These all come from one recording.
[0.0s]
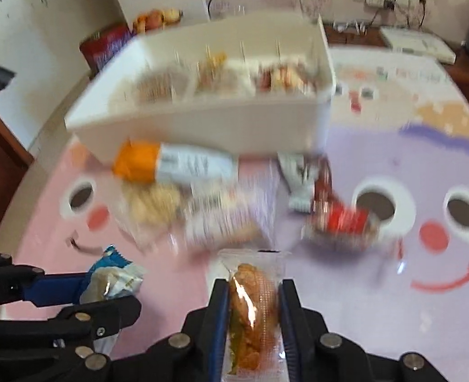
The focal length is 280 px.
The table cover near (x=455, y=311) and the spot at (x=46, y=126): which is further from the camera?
the spot at (x=46, y=126)
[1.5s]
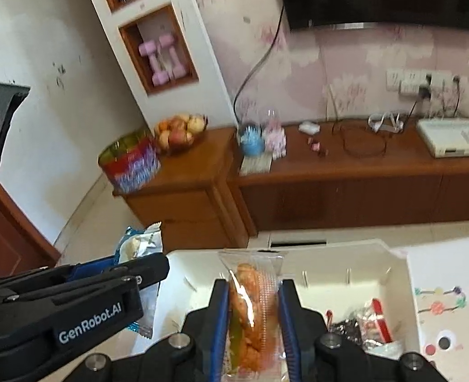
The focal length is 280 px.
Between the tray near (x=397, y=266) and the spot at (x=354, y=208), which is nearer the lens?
the tray near (x=397, y=266)
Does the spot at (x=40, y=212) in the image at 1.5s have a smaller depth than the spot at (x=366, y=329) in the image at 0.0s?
nope
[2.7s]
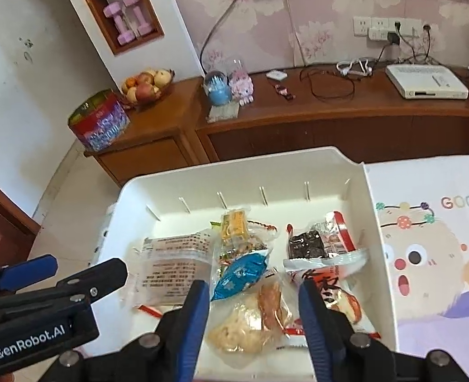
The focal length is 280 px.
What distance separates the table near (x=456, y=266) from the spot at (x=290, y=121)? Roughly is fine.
about 34 inches
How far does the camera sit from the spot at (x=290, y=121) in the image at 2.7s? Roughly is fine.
about 40 inches
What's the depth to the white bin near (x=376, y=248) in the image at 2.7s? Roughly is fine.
about 9 inches
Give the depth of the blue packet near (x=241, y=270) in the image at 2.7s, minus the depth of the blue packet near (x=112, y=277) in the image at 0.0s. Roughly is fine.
5 inches
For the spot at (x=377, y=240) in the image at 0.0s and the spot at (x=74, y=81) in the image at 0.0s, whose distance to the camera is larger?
the spot at (x=74, y=81) in the image at 0.0s
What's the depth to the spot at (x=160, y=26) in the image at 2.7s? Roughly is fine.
about 40 inches
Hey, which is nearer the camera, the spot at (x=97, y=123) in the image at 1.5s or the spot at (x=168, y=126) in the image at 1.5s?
the spot at (x=168, y=126) in the image at 1.5s
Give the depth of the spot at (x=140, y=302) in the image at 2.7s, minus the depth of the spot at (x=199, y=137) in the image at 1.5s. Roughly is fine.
-37 inches
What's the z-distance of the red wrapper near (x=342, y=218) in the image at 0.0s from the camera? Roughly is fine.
about 8 inches
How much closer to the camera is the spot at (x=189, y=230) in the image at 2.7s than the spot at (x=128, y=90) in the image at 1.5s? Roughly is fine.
87 inches
